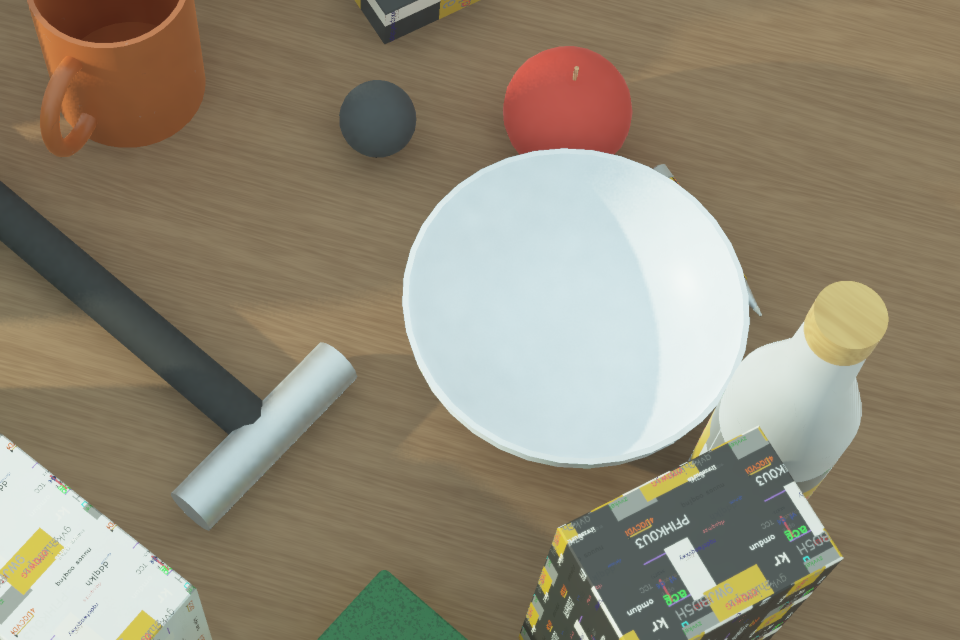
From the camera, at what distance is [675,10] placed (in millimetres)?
1008

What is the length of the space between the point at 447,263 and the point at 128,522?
213mm

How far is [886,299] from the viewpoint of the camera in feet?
3.071

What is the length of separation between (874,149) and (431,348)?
0.295 meters

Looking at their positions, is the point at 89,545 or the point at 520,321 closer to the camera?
the point at 89,545

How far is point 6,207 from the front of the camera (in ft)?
2.934

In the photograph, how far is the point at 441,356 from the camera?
88.0 cm

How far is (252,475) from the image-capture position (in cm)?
84.8

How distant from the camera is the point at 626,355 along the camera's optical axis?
0.906m

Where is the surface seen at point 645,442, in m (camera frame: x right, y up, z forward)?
(0.084, -0.062, 0.859)

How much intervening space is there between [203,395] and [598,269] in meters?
0.226

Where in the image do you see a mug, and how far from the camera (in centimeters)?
(118, 76), 87.8 centimeters

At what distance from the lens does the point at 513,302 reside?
3.002 feet

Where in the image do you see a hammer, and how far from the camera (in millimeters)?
(184, 367), 864 millimeters

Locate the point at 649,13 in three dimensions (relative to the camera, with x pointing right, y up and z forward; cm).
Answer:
(10.1, 18.3, 100.5)

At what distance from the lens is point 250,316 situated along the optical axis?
90.5cm

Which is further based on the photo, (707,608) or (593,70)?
(593,70)

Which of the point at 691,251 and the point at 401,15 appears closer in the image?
the point at 691,251

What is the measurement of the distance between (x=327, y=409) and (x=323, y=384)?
0.025 metres
